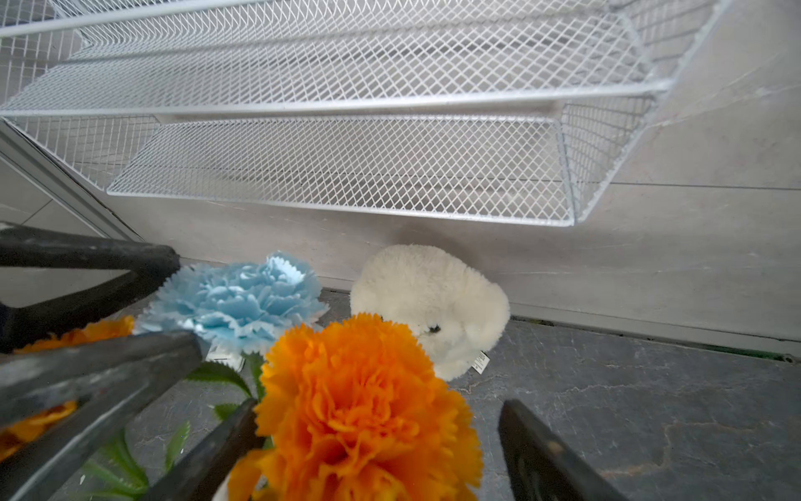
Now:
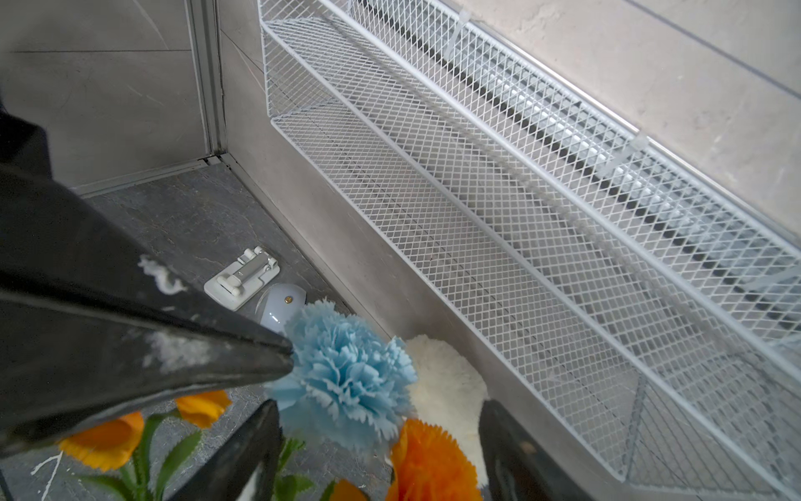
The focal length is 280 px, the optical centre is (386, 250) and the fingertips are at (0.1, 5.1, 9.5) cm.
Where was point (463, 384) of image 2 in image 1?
[419, 265]
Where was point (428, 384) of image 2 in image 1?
[389, 290]
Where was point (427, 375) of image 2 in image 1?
[384, 282]
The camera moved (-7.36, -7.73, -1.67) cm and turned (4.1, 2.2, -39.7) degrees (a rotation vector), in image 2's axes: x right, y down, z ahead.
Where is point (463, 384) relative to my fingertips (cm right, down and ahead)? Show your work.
Match in image 1: (419, 265)
Lens distortion: small, but non-square pixels can throw off triangulation
Depth ≈ 27.4 cm
Right of the camera ≈ 7.6 cm
Down from the camera ≈ 12.2 cm
From the fingertips = (right, down, depth) - fingertips = (7.6, 12.2, 27.4) - (0.1, 5.1, 9.5) = (7.5, 7.1, 17.9) cm
Is that point where the fingertips would close? no
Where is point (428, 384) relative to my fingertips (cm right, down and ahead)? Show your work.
Match in image 1: (389, 290)
Lens distortion: small, but non-square pixels can throw off triangulation
Depth ≈ 27.1 cm
Right of the camera ≈ 4.1 cm
Down from the camera ≈ 12.1 cm
From the fingertips = (right, down, depth) - fingertips = (4.1, 12.1, 27.1) - (0.1, 5.1, 9.5) = (4.0, 7.0, 17.6) cm
Is that point where the fingertips would close? no
